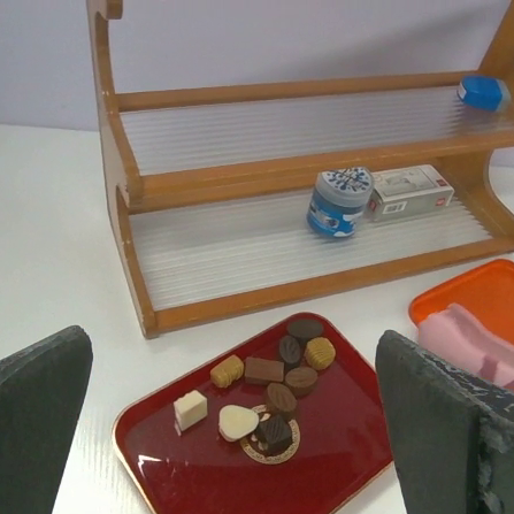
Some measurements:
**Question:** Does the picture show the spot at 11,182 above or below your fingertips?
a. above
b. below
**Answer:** a.

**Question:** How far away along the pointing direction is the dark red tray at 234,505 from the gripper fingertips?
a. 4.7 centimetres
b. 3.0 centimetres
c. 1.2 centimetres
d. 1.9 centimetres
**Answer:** b.

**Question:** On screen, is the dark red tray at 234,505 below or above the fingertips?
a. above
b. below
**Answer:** b.

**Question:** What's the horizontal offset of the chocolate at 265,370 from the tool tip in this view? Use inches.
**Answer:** 0.7 inches right.

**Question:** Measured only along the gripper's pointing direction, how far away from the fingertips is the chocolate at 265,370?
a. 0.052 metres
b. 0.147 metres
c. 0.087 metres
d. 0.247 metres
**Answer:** b.

